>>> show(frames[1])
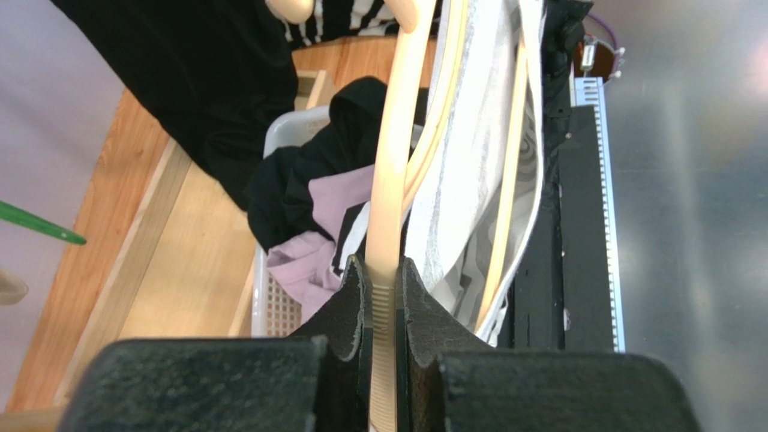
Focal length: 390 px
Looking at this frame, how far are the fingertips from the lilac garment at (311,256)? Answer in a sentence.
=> The gap from the gripper tips to the lilac garment at (311,256) is around 319 millimeters.
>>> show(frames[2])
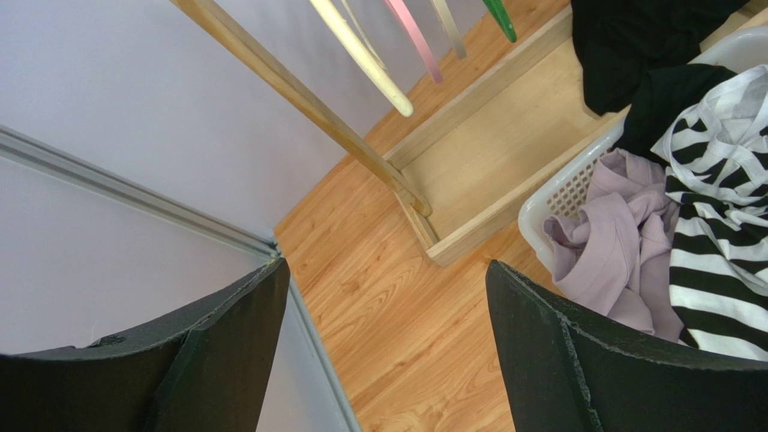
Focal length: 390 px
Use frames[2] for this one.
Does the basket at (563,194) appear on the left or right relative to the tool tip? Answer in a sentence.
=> To center on the basket at (563,194), the arm must translate right.
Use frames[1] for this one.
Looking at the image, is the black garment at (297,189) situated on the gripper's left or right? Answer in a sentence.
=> To bring the tool in line with the black garment at (297,189), nudge it left.
